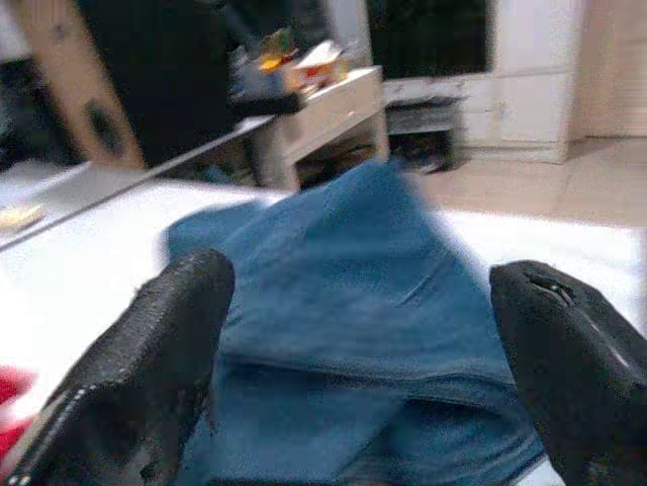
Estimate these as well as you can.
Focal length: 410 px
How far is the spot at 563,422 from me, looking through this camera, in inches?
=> I'd estimate 2.8 inches.
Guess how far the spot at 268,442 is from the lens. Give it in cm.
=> 16.9 centimeters or so.
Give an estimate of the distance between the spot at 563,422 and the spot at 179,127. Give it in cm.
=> About 85.7 centimeters apart.
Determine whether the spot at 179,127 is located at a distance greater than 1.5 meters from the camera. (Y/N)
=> N
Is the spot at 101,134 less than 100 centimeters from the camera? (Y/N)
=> Y
